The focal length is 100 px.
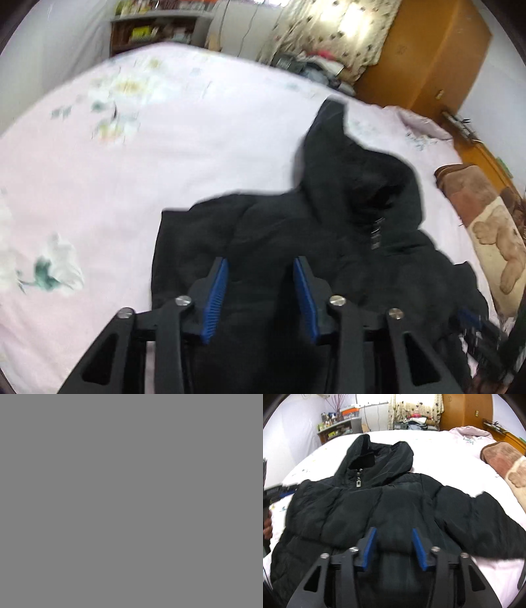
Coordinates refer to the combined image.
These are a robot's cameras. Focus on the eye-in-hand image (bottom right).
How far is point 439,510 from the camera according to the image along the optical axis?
0.184 meters

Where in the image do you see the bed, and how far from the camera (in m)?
[443,451], 0.429 m

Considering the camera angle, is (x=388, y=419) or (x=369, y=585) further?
(x=388, y=419)

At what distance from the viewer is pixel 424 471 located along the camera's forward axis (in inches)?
12.14

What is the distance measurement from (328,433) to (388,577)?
6.652 ft

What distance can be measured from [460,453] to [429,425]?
1167 mm

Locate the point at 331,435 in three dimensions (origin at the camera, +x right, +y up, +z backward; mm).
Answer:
(-1048, 1161, -1174)

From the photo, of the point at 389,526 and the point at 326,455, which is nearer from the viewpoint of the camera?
the point at 389,526

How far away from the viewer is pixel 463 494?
202mm

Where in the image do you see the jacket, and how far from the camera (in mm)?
[377,501], 205 mm

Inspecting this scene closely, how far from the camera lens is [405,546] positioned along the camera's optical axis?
0.144 metres

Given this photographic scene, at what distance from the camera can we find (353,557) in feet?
0.220

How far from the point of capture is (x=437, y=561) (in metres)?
0.061

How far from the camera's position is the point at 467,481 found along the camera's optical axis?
0.274 m

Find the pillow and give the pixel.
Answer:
(501, 459)

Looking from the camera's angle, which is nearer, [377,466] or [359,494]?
[359,494]

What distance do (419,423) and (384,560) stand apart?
165.6cm

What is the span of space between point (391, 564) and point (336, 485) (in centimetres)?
25.1

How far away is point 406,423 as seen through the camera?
1.176 metres

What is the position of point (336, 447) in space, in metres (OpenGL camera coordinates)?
(-0.421, 0.420, -0.578)
